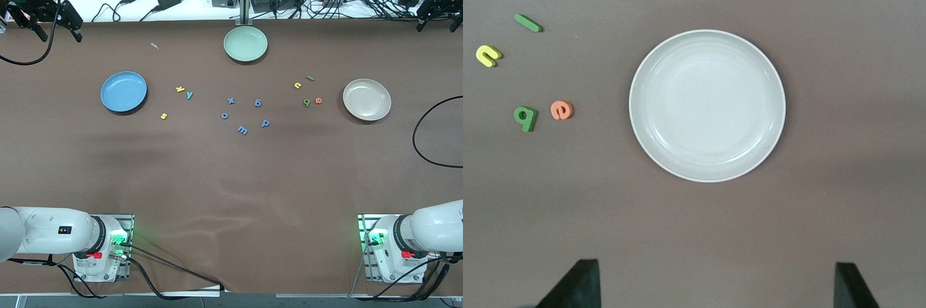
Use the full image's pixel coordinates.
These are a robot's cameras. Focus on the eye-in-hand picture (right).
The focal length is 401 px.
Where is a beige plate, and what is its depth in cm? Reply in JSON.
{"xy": [707, 104], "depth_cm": 52.5}
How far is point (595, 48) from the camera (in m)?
0.511
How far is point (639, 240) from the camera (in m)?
0.576
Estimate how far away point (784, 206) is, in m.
0.564
